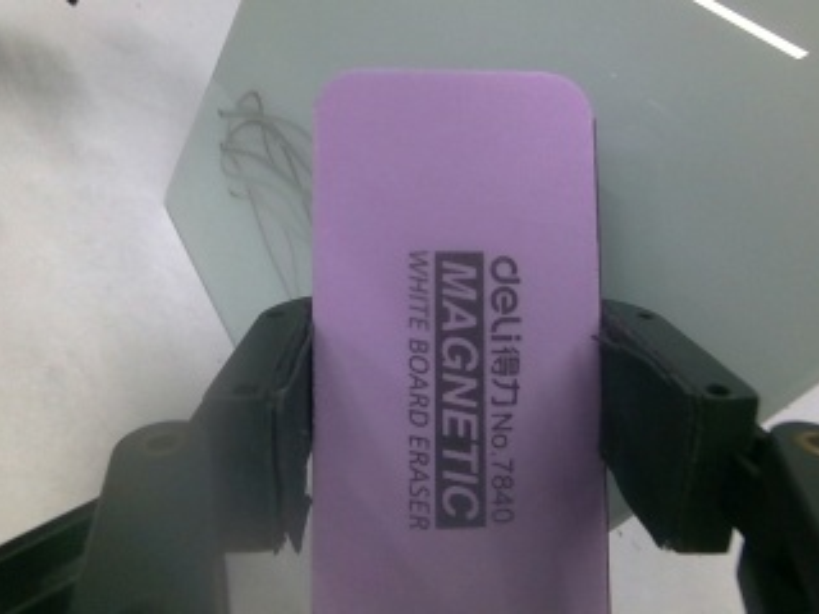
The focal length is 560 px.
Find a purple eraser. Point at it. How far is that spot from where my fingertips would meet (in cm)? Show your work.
Where the fingertips would meet: at (447, 338), depth ≈ 11.2 cm
Purple eraser: at (461, 510), depth ≈ 8.4 cm
Forward = object depth - fingertip depth = 8.4 - 11.2 = -2.8 cm
Right of the fingertips ≈ 0.0 cm
Down from the fingertips ≈ 2.4 cm
Distance = √(forward² + right² + down²) = √((-2.8)² + 0.0² + 2.4²) = 3.7 cm
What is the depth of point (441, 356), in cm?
8.5
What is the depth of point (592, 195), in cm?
8.5
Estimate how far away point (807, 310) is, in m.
0.095
